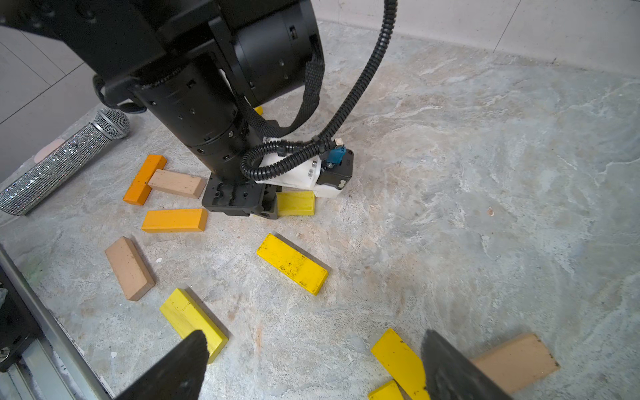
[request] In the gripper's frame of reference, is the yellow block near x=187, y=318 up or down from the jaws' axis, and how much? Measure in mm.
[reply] Down by 137 millimetres.
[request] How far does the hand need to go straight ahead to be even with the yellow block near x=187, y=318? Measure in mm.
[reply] Approx. 122 millimetres.
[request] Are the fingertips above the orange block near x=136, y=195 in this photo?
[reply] No.
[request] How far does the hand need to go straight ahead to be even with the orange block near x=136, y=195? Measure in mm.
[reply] Approx. 273 millimetres.
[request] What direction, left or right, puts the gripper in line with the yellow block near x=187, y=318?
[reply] Left.
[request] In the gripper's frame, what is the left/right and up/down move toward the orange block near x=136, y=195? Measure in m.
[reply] Left by 0.284 metres, down by 0.052 metres.
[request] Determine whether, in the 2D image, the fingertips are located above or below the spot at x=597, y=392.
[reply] Above.
